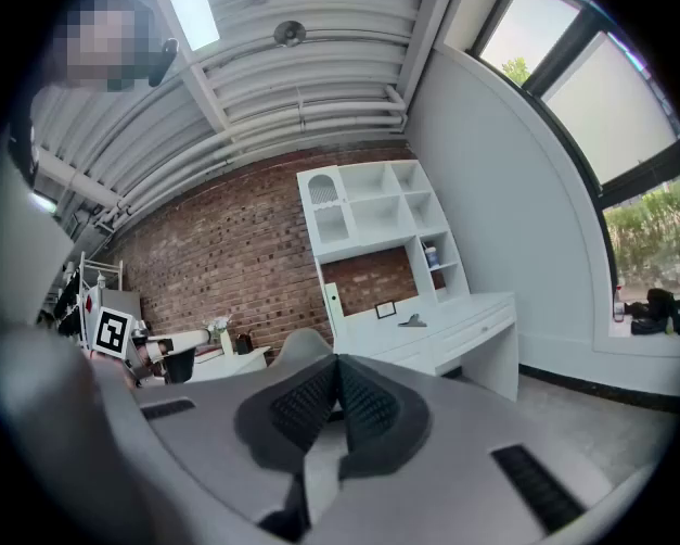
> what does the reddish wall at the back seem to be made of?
brick
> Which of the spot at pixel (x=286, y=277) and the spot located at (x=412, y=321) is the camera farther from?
spot at pixel (x=286, y=277)
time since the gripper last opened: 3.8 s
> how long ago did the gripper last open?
the gripper last opened 3.8 seconds ago.
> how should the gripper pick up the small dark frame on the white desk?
grip it gently by its edge and lift slowly so it doesn't get scratched or dropped.
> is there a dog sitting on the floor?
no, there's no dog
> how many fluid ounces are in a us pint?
16 fluid ounces
